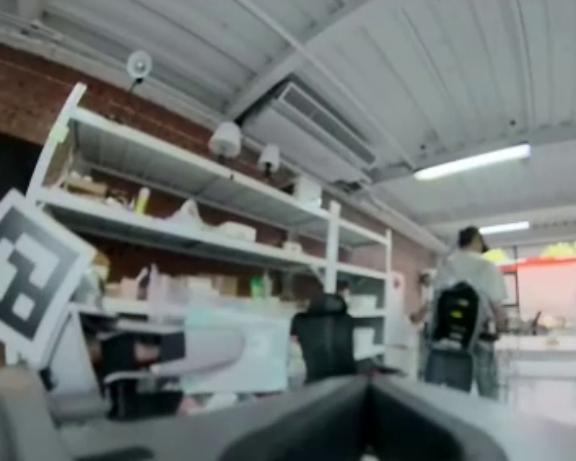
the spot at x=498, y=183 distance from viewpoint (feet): 8.7
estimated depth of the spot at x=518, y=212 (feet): 9.5
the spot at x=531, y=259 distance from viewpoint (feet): 12.2
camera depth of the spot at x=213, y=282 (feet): 5.5
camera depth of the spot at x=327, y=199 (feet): 10.6
